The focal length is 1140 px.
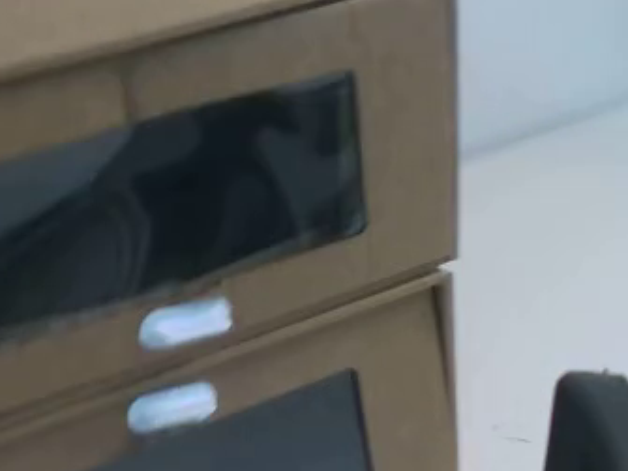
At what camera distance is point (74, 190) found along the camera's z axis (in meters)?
0.399

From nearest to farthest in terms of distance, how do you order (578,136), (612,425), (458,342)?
(612,425) → (458,342) → (578,136)

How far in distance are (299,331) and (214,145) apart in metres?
0.092

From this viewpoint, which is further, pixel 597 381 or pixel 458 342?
pixel 458 342

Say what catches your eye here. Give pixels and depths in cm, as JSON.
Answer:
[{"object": "shoe box", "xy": [119, 224], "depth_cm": 41.4}]

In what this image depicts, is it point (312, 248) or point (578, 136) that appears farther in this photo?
point (578, 136)

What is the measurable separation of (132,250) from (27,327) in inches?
1.88

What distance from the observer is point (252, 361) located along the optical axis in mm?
469

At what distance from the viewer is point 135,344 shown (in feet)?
1.430

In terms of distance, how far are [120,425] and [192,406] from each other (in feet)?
0.098

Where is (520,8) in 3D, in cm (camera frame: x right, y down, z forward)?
(15.8, -17.5, 89.5)

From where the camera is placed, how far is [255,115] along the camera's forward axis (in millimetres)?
425

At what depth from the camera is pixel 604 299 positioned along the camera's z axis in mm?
734

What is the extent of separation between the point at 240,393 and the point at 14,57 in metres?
0.176

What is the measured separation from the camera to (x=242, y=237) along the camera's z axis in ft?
1.457

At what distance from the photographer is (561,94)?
3.125 ft

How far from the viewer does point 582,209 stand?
83.8 centimetres

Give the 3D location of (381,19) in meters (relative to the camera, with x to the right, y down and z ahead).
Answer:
(0.025, -0.081, 0.431)
